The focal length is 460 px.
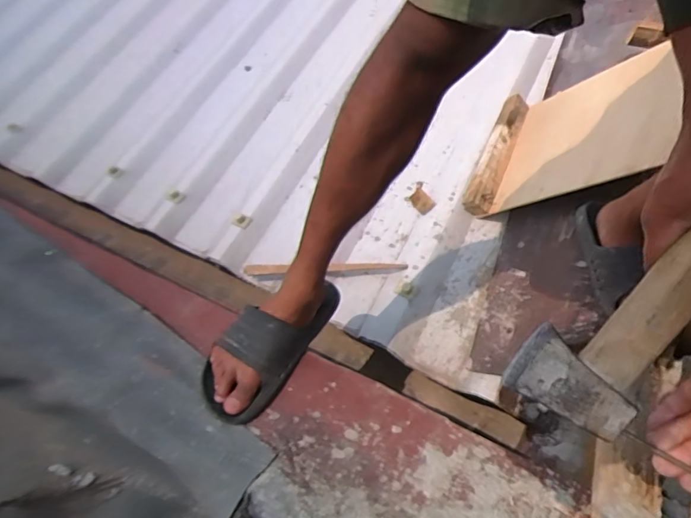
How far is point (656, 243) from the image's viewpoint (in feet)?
1.092

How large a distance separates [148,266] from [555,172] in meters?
1.083

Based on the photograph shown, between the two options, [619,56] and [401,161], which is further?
[619,56]

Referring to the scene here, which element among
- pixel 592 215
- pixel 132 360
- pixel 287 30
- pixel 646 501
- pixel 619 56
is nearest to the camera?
pixel 646 501

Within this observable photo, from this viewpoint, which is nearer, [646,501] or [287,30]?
[646,501]

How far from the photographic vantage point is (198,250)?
1.175 m

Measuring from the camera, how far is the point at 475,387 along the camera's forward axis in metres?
0.860

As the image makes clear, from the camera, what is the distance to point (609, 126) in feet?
2.862

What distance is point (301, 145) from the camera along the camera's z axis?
3.961 feet

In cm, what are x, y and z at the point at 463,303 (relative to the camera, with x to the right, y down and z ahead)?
(24.9, 9.4, 96.3)

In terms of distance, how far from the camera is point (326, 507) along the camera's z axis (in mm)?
547

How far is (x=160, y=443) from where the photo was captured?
0.599 meters

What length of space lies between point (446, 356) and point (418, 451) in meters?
0.343

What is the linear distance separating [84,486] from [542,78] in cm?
139.7

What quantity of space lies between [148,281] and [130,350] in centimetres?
18.6

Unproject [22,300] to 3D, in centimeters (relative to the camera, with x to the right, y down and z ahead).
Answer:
(-53.8, 7.0, 76.2)

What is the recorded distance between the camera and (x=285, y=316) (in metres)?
0.643

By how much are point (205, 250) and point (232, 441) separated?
653 millimetres

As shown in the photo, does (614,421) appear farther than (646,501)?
No

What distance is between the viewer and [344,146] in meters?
0.549

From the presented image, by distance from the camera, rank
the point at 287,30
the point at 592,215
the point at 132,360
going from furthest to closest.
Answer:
the point at 287,30, the point at 592,215, the point at 132,360

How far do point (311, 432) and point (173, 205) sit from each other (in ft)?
2.565

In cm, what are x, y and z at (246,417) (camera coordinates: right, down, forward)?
(-13.2, 21.2, 61.0)
